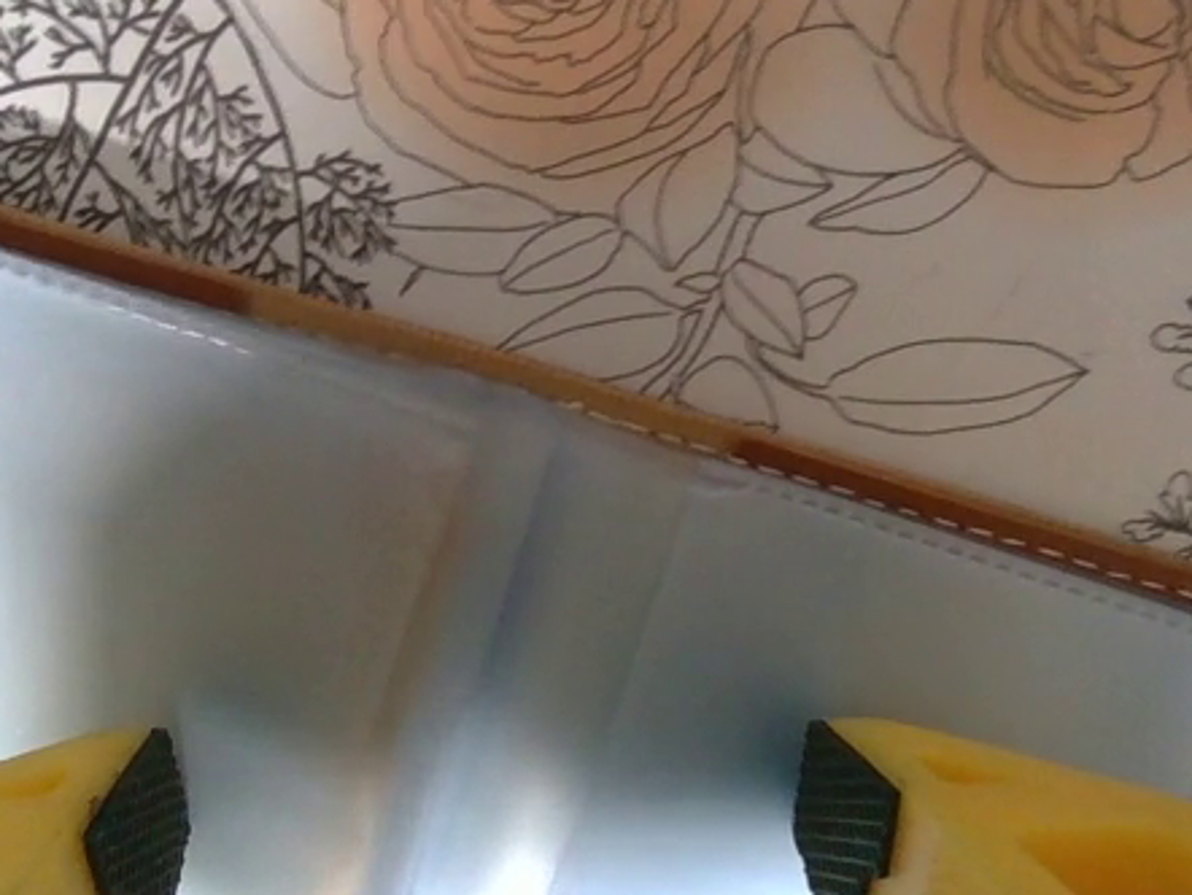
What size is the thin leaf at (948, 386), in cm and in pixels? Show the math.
Real size ≈ 2.0 cm
Endpoints: (829, 386), (1071, 386)
Size in pixels = 1071 - 829 = 242 px
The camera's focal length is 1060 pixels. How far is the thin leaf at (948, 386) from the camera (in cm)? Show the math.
Distance = focal length · real size / size in pixels = 1060 · 2.0 / 242 = 8.8 cm
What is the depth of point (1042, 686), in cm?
8.9
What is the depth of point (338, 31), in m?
0.088
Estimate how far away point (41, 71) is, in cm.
9.2
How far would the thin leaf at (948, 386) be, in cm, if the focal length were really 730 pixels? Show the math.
Distance = focal length · real size / size in pixels = 730 · 2.0 / 242 = 6.0 cm
